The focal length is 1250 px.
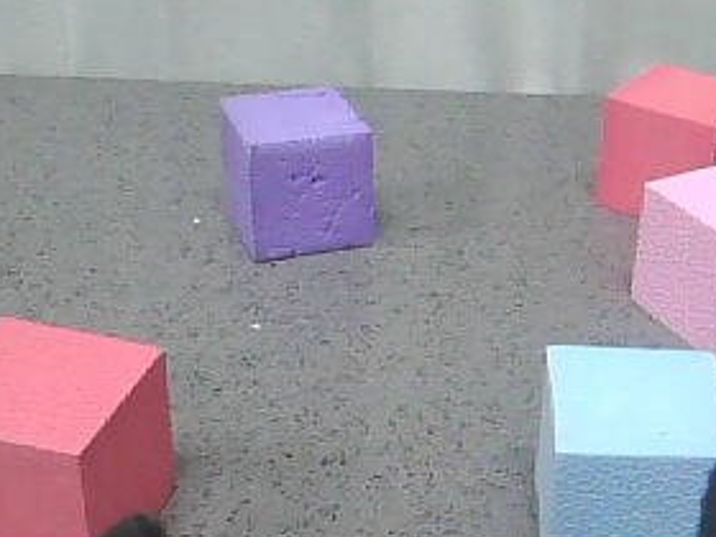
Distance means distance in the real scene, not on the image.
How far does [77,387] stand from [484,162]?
34.3cm

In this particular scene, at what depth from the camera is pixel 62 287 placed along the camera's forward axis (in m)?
0.579

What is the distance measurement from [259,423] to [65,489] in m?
0.115

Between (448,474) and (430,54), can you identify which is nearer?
(448,474)

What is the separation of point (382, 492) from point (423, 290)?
14.5 centimetres

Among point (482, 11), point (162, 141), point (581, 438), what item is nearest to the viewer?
point (581, 438)

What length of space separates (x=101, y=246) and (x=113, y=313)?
0.062 m

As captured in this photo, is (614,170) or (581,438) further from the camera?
(614,170)

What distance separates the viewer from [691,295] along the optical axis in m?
0.525

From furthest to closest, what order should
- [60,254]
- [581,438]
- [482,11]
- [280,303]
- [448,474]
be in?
[482,11] > [60,254] > [280,303] > [448,474] > [581,438]

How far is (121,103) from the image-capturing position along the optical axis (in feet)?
2.504

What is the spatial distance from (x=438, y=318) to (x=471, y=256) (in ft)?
0.198

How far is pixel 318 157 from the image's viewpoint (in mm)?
579

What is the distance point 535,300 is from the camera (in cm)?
56.8

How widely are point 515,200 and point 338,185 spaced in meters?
0.111

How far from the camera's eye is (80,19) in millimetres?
784

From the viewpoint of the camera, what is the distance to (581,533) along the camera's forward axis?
1.285ft

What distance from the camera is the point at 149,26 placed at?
78.2 cm

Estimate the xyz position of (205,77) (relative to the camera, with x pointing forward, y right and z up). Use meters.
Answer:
(0.796, -0.093, 0.117)

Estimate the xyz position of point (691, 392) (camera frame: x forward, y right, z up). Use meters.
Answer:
(0.403, 0.109, -0.041)

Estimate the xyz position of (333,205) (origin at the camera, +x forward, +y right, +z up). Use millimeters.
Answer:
(595, -11, 29)

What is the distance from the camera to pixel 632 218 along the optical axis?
2.088 feet

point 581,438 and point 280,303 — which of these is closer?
point 581,438
